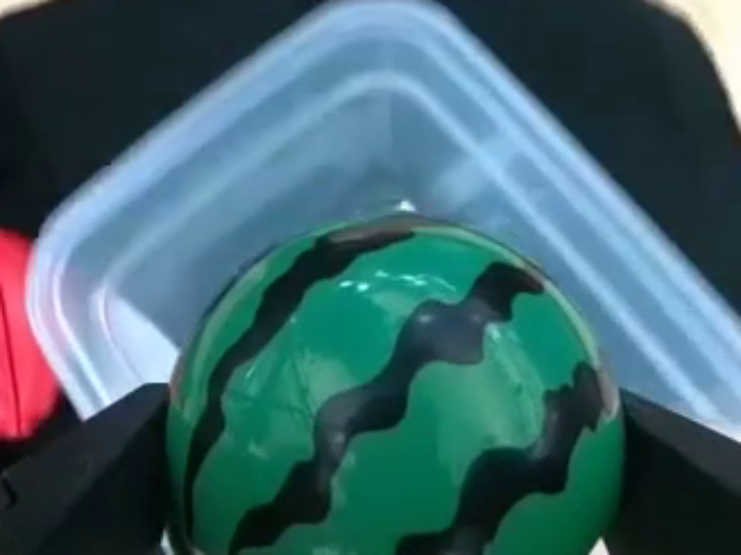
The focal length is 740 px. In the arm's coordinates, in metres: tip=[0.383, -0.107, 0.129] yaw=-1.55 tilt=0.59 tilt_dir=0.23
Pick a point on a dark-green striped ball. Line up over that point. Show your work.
Dark-green striped ball: pixel (386, 467)
Going straight down, the gripper lands at: (392, 414)
Offset right in the image ~ 0.000 m
Offset up in the image ~ -0.007 m
Image right, in the arm's axes = (cos(yaw), sin(yaw)) = (cos(-1.55), sin(-1.55)) = (0.021, -1.000)
Image up, in the arm's axes = (-sin(yaw), cos(yaw)) = (1.000, 0.021)
Move = offset right * image right + offset up * image up = 0.000 * (0.021, -1.000) + (-0.007) * (1.000, 0.021) = (-0.007, 0.000) m
Goal = tip + move = (0.383, -0.107) + (-0.007, 0.000) = (0.376, -0.107) m
Length of the move = sqrt((-0.007)**2 + 0.000**2) = 0.007 m
Lined up already (within 0.02 m)? 0.007 < 0.02, so yes
